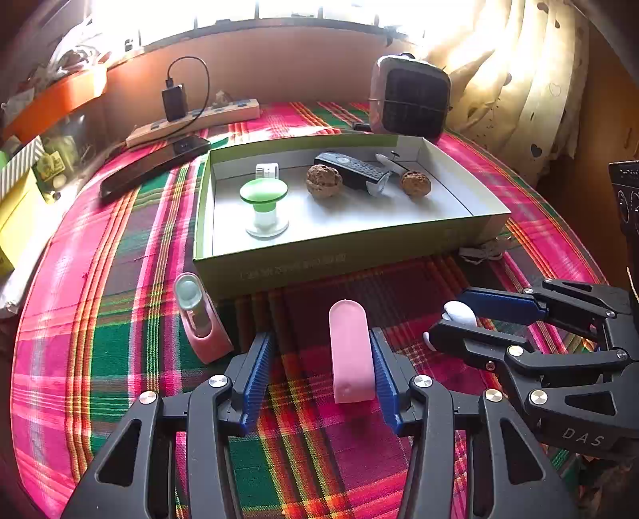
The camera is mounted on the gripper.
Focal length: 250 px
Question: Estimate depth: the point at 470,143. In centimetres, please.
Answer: 40

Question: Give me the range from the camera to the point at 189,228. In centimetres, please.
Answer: 18

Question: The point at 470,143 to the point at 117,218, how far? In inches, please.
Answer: 24

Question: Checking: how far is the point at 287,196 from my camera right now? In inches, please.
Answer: 8

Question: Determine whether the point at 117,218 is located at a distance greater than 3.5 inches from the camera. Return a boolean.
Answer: true

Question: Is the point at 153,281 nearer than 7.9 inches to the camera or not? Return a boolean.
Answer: true

